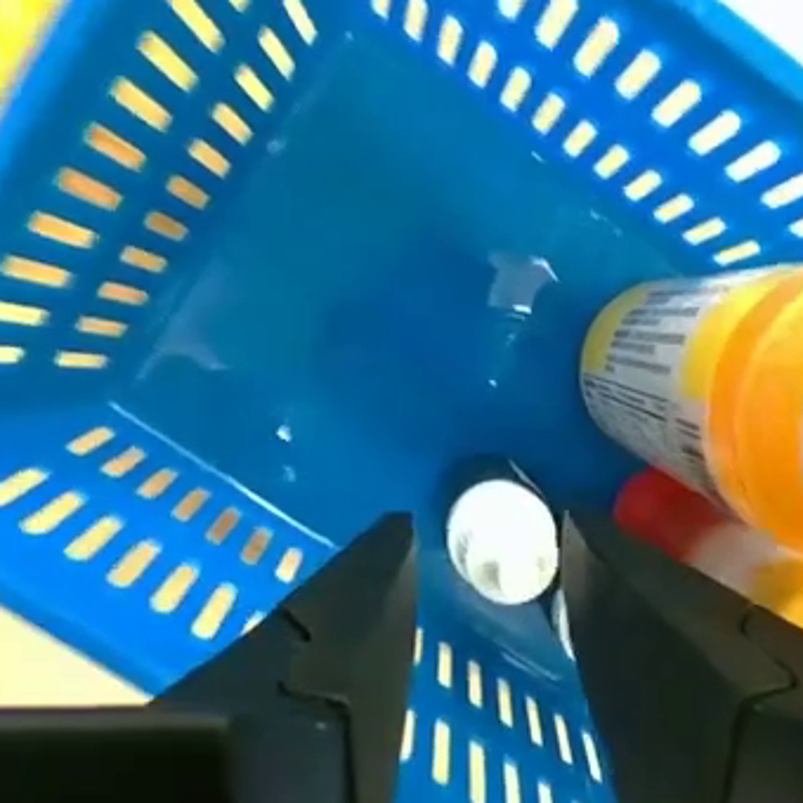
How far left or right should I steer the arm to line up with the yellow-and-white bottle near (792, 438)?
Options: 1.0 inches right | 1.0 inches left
1.0 inches right

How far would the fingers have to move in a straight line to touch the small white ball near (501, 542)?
0.4 inches

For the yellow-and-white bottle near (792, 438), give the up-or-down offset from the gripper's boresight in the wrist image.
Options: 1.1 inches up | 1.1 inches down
1.1 inches up

